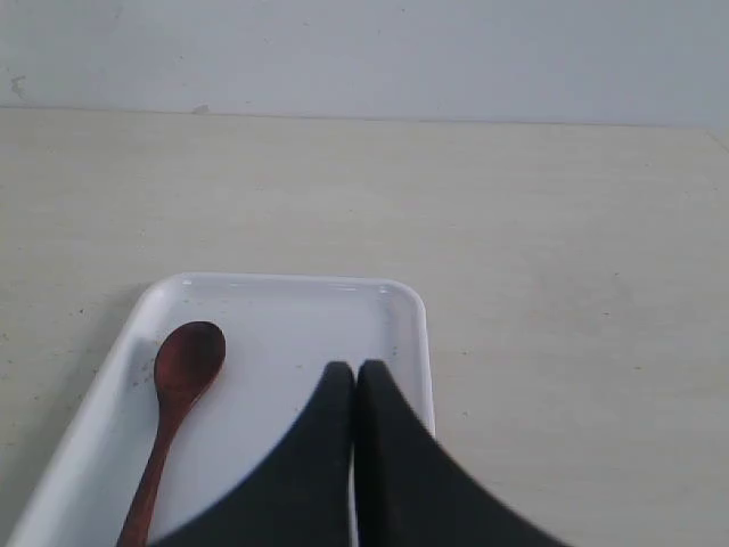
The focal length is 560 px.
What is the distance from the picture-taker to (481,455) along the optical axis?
11.82 inches

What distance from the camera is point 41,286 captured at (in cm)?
41.4

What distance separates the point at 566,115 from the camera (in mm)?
656

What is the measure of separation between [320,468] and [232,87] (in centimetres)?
62.7

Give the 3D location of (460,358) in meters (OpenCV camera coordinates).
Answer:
(0.062, 0.069, 0.357)

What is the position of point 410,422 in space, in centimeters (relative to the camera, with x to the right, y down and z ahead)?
(0.8, 2.7, 8.9)

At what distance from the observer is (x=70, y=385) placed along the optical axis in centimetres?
33.7

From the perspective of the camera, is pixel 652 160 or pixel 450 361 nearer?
pixel 450 361

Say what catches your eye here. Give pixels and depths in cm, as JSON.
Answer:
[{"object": "tray", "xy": [404, 298], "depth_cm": 39.7}, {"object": "spoon", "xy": [175, 393], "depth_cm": 31.8}]

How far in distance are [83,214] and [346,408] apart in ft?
1.545

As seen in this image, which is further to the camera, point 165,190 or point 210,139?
point 210,139

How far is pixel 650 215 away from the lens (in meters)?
0.497

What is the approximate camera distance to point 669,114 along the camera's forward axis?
649 millimetres

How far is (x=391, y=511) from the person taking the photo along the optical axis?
0.066 m

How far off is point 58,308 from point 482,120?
1.582 feet

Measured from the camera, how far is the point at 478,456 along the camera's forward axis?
0.299 meters

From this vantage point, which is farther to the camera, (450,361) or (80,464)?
(450,361)

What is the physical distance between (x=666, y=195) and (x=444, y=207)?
0.688 feet
